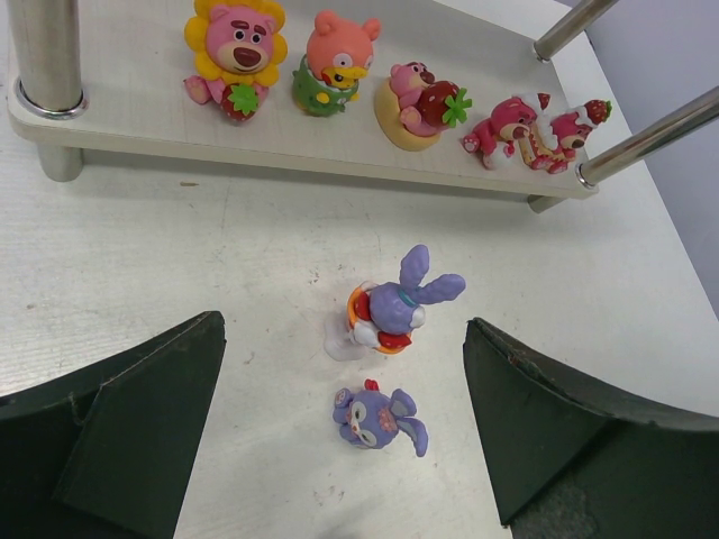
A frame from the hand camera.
In this image, the lilac bunny at (396, 303) sits on the gripper's right.
The TCP must translate sideways to align with the shelf leg at (43, 25), by one hundred twenty-two millimetres to the left.
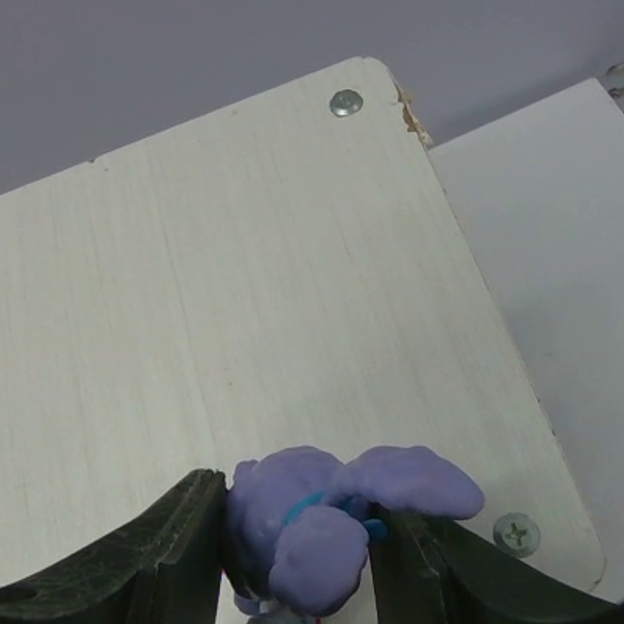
The TCP must translate sideways to align with the purple bunny, by three millimetres to the right.
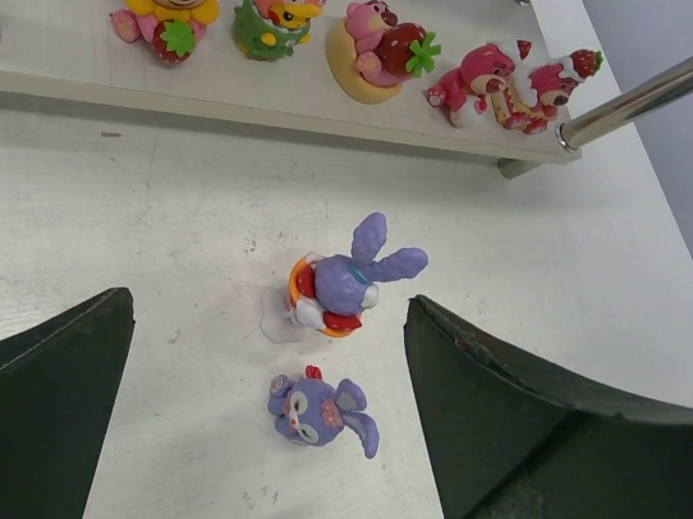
The TCP must translate sideways to align with the purple bunny at (313, 412), by twenty-one millimetres to the right.
